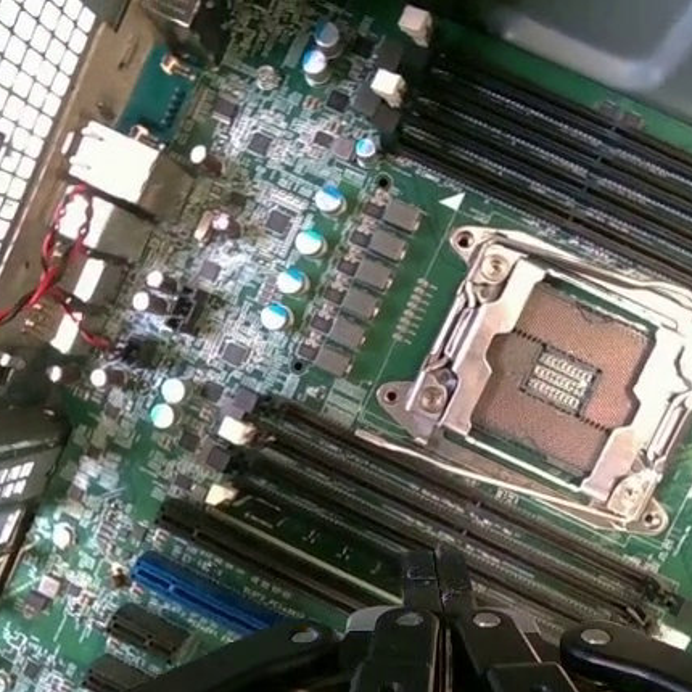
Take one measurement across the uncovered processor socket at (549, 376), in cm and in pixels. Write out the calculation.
True span ≈ 8.2 cm
Edges: (438, 338), (684, 422)
Span in the image = sqrt((684 - 438)^2 + (422 - 338)^2) = 260 px
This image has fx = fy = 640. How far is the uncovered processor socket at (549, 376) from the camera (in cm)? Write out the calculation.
Depth = focal length * true span / span in the image = 640 * 8.2 / 260 = 20.2 cm
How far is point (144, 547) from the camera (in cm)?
21.8
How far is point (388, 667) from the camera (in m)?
0.092
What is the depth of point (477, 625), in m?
0.112
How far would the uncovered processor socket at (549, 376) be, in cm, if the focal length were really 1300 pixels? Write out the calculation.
Depth = focal length * true span / span in the image = 1300 * 8.2 / 260 = 41.0 cm
